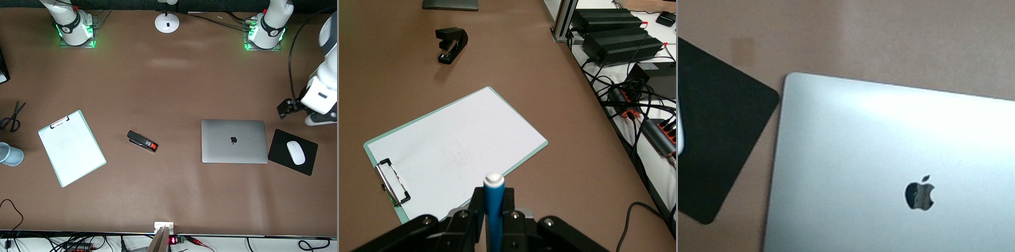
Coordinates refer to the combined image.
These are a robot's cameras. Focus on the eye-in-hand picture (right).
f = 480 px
[request] Is the silver-grey laptop at (x=919, y=188) in excess of 220 millimeters from the lens?
[reply] yes
[request] Distance from camera to the spot at (x=968, y=99): does it exceed 260 millimeters?
[reply] yes
[request] distance from camera to the spot at (x=803, y=69)?
[reply] approximately 495 millimeters
[request] Tell me how far into the scene the spot at (x=855, y=191) sits, measured from the camera.
[reply] approximately 496 millimeters
[request] Checking: how far is the spot at (x=968, y=63) from my camera right now?
[reply] approximately 507 millimeters
[request] Along the viewing direction, how far away is the spot at (x=747, y=223)?
[reply] approximately 494 millimeters
[request] From where this photo was taken, how far away is the spot at (x=889, y=98)?
[reply] approximately 497 millimeters
[request] What is the depth value of the spot at (x=690, y=240)?
[reply] approximately 490 millimeters
